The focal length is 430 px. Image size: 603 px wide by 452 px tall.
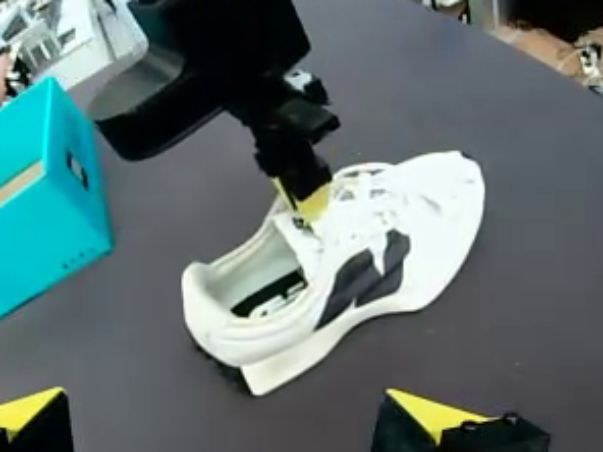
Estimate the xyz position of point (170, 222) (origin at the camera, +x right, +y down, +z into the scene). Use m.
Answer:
(-0.158, -0.004, 0.504)

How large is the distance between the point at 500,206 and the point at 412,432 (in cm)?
36.0

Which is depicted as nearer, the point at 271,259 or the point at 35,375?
the point at 271,259

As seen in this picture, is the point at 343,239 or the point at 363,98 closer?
the point at 343,239

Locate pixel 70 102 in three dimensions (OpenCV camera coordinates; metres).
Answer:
(-0.401, -0.224, 0.662)

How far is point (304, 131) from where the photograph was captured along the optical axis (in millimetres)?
193

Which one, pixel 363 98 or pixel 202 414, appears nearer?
pixel 202 414

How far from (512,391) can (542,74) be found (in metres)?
0.435

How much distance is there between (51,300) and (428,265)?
439 mm

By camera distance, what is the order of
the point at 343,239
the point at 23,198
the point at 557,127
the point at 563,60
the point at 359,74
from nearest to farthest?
the point at 343,239 < the point at 23,198 < the point at 557,127 < the point at 359,74 < the point at 563,60

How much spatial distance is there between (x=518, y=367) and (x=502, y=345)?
0.080 feet

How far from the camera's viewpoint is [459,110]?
0.502m

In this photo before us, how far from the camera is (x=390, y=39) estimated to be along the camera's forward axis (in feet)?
2.129

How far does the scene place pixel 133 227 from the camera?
517mm

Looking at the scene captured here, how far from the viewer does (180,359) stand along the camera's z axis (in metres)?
0.380

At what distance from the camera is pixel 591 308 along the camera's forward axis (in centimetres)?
30.9

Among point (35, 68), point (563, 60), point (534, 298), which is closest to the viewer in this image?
point (534, 298)

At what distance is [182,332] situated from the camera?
15.73 inches

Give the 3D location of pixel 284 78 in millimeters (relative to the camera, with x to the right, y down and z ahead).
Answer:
(-7, -74, 208)

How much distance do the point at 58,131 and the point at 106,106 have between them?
40.4cm

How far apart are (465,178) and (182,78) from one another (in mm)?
264

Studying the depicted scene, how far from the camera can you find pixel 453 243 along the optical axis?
347 millimetres

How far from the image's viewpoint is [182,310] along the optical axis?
0.416 metres
